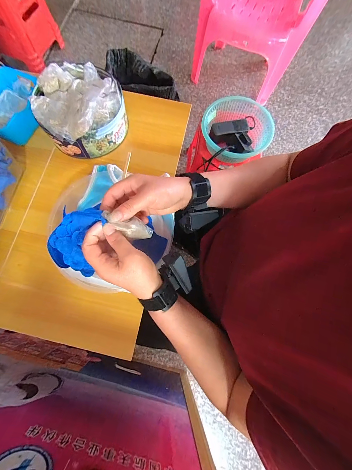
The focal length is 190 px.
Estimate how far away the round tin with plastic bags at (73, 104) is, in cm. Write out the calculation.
Opposite edges: (31, 110), (125, 110)
Physical size ≈ 20.7 cm
Size in pixels = 125 - 31 = 94 px
Distance = focal length × physical size / size in pixels = 190 × 20.7 / 94 = 41.8 cm
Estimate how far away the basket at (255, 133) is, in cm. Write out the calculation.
Opposite edges: (201, 129), (274, 129)
Physical size ≈ 26.5 cm
Size in pixels = 274 - 201 = 73 px
Distance = focal length × physical size / size in pixels = 190 × 26.5 / 73 = 69.0 cm
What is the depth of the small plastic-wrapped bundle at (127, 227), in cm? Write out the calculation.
Opposite edges: (107, 211), (143, 239)
Physical size ≈ 7.0 cm
Size in pixels = √((143 - 107)² + (239 - 211)²) = 46 px
Distance = focal length × physical size / size in pixels = 190 × 7.0 / 46 = 28.9 cm
